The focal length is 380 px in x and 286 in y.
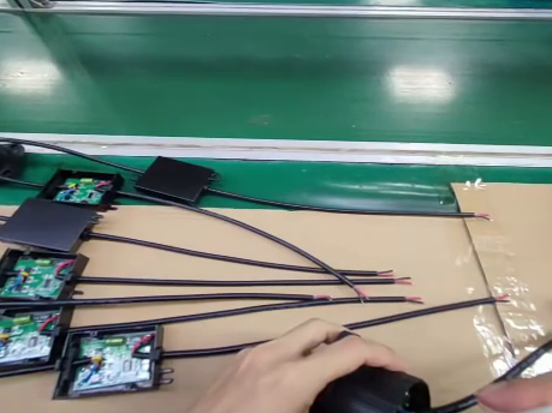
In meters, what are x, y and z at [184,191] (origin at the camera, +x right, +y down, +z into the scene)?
(-0.094, -0.023, 0.392)

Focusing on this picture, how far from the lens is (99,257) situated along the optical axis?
0.372 metres

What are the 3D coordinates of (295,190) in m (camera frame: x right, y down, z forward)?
(0.020, -0.026, 0.405)

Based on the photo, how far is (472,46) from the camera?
557 millimetres

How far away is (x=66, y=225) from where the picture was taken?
361 mm

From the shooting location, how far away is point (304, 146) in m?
0.444

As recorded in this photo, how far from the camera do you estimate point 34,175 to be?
1.422ft

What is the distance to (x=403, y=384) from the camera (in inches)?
8.90

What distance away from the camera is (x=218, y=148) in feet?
1.433

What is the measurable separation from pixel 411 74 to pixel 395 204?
0.295 metres

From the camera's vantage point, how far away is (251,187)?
40.3 cm

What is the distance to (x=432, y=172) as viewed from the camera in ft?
1.384

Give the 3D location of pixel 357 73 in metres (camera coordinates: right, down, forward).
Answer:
(0.119, -0.258, 0.517)

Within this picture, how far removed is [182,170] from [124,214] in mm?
81
